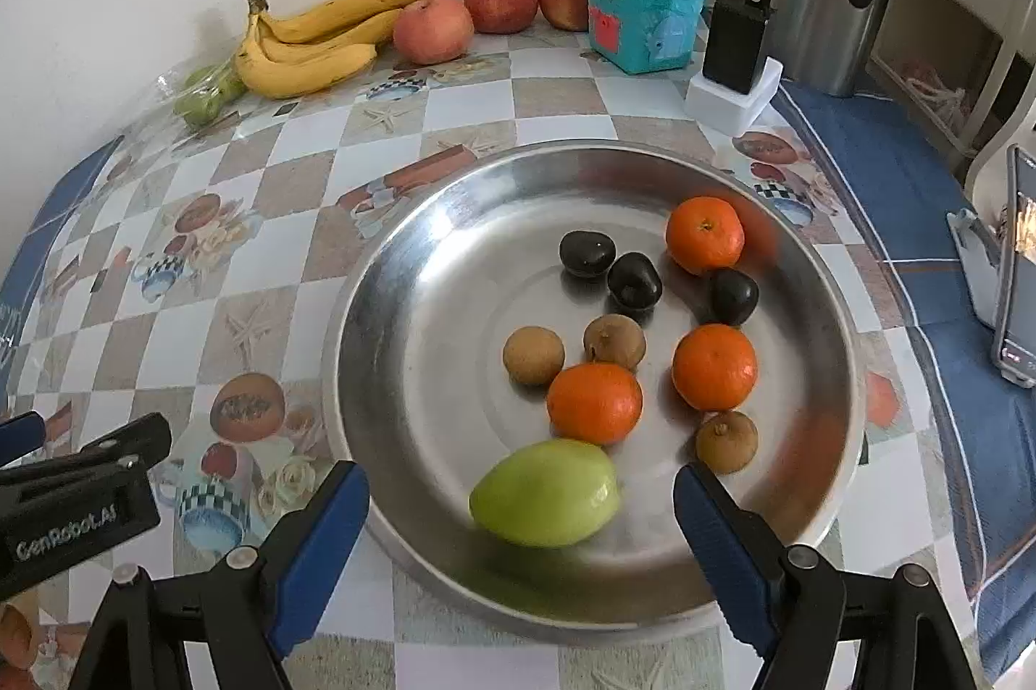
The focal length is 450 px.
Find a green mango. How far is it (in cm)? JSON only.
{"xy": [554, 491], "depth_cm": 14.2}
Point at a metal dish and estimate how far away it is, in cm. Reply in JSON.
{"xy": [421, 404], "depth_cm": 19.5}
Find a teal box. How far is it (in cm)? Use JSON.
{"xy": [642, 8], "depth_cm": 25.0}
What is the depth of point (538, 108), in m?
0.287
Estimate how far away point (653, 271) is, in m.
0.195
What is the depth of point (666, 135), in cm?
26.9
